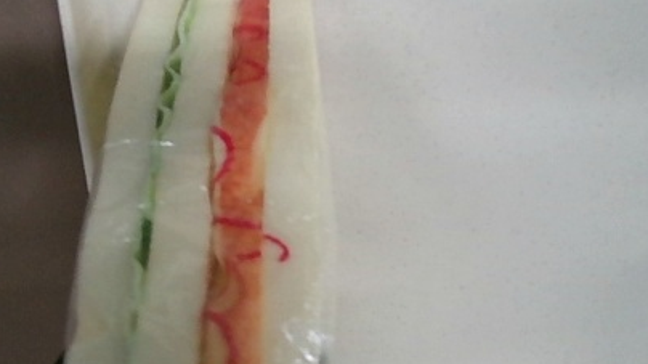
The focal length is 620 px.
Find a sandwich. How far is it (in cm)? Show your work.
Location: (206, 250)
Edges: (80, 245), (332, 257)
Size in pixels = √((332 - 80)² + (257 - 245)²) = 252 px
Real size ≈ 5.2 cm
Distance = focal length · real size / size in pixels = 620 · 5.2 / 252 = 12.8 cm
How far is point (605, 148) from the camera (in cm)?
21.0
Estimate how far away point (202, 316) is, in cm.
11.7
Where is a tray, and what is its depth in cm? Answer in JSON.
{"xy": [486, 88], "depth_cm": 20.2}
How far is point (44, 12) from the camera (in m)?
0.186
